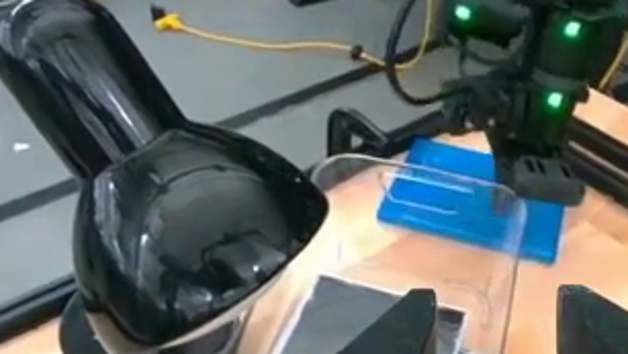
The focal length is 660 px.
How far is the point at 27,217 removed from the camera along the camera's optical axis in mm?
2032

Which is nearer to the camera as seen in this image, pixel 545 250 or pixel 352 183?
pixel 545 250

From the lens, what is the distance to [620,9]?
1.522ft

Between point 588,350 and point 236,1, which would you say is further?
point 236,1

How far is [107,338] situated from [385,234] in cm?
35.3

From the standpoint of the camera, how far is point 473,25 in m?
0.508

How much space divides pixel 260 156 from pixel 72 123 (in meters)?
0.082

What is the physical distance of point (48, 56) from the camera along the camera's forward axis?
11.92 inches

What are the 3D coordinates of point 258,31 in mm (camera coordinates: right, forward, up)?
(-229, 2991, 633)

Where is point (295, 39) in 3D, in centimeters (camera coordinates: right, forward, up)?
(-6.9, 294.6, 59.3)

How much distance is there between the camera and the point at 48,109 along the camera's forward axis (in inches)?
12.07

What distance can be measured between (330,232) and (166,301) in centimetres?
33.8

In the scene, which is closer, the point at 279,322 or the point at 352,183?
the point at 279,322

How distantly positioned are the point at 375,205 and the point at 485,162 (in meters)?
0.144

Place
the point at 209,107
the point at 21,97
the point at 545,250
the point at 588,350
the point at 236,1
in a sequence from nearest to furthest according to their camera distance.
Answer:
the point at 588,350
the point at 21,97
the point at 545,250
the point at 209,107
the point at 236,1

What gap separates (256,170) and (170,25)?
2830 mm

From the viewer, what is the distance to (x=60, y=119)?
0.308m

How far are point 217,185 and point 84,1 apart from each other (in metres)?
0.101

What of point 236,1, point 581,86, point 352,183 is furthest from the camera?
point 236,1

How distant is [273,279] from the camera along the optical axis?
1.024 ft

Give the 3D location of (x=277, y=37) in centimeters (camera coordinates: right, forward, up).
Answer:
(-14.7, 294.1, 59.8)

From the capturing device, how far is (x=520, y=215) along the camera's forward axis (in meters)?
0.573

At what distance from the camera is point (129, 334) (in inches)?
12.36
